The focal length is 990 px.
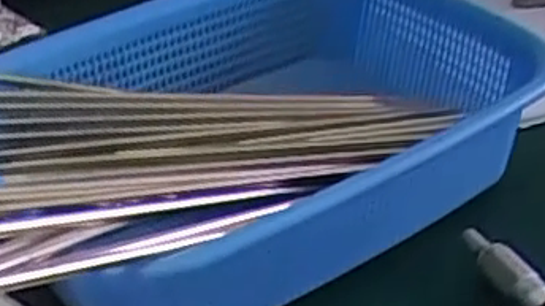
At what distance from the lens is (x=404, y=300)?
47.8cm

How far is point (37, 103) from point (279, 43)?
6.66 inches

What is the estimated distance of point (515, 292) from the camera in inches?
17.65

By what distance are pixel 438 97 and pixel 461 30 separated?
0.145ft

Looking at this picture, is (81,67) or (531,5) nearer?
(81,67)

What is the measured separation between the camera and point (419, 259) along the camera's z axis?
19.29 inches

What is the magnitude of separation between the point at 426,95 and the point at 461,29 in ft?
0.165

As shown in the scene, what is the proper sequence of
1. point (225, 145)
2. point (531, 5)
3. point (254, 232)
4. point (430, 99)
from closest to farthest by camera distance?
point (254, 232) → point (225, 145) → point (430, 99) → point (531, 5)

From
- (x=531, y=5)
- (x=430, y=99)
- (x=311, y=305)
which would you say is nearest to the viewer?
(x=311, y=305)

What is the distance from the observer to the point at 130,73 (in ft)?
1.833

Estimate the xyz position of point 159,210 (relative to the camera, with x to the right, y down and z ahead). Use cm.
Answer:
(-4.8, 2.4, 42.0)

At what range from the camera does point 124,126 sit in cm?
51.0

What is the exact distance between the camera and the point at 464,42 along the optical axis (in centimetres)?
54.7

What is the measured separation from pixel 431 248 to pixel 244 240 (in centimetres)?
13.3

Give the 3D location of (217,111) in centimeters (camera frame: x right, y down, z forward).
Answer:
(-3.0, -2.2, 53.4)

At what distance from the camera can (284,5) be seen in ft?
1.958

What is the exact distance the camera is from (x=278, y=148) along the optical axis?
20.58 inches

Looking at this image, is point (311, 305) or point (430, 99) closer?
point (311, 305)

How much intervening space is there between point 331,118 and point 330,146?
25 millimetres

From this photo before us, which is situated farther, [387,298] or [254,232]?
[387,298]

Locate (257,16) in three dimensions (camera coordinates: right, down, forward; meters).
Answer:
(-0.009, -0.082, 0.593)

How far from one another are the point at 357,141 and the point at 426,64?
8.2 cm

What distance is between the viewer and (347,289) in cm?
47.1
